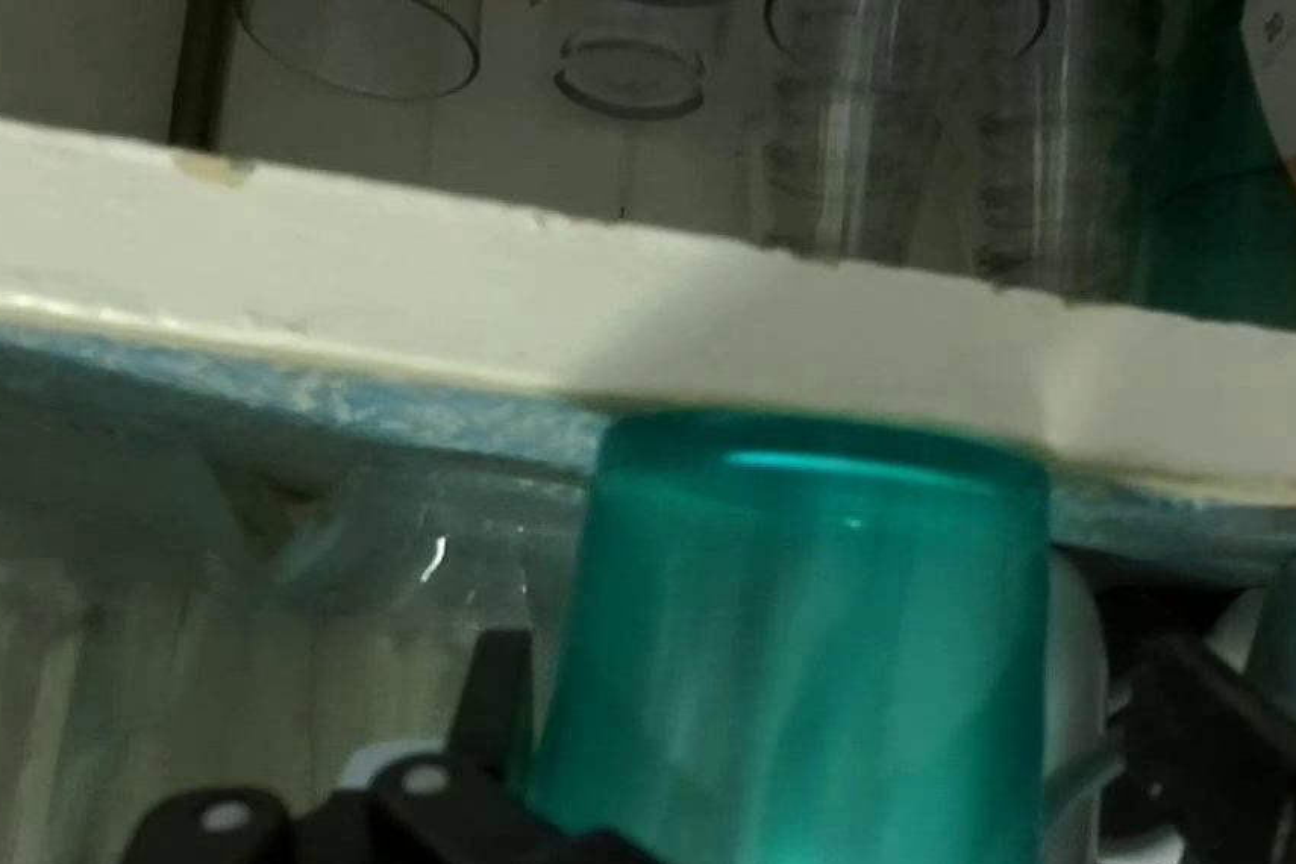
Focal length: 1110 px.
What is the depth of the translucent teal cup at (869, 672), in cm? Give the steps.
Actual size ≈ 6.5 cm
Endpoints: (561, 664), (1042, 677)
Apparent size = √((1042 - 561)² + (677 - 664)²) = 481 px
Distance = focal length · actual size / apparent size = 1110 · 6.5 / 481 = 15.0 cm
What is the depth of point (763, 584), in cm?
13.9
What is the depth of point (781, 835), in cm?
13.7
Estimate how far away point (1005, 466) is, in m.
0.146
